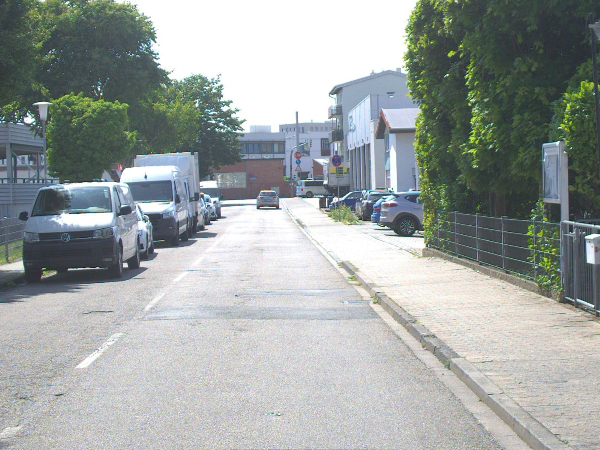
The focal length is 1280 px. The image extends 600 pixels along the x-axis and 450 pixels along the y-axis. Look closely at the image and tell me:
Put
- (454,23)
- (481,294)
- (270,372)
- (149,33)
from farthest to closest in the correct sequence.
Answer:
(149,33)
(454,23)
(481,294)
(270,372)

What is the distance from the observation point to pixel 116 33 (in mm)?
63612

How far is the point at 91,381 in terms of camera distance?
11.1 m

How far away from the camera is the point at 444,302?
17499 mm

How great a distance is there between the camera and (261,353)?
13.1 m

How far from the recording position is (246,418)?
358 inches

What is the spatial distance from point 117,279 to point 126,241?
0.76 meters

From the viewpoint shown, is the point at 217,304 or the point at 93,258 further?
the point at 93,258

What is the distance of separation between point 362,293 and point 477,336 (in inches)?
278

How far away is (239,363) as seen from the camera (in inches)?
477

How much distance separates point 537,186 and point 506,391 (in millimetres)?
13194

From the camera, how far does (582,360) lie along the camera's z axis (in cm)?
1155

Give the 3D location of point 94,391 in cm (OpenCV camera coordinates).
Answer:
(-169, 136, 1057)

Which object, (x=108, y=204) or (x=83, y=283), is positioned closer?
(x=83, y=283)

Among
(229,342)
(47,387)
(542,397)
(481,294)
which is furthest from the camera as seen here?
(481,294)

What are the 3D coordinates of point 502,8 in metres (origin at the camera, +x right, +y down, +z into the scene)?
(2.88, -3.06, 18.29)

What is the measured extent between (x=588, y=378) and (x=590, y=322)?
395 cm

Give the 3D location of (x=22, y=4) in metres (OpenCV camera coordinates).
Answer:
(-5.71, -4.52, 26.48)

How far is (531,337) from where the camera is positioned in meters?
13.3

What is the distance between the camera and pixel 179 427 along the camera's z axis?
29.1ft

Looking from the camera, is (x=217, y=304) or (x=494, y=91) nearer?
(x=217, y=304)

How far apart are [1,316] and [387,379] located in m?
8.99

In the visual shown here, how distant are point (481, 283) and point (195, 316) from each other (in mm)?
5728
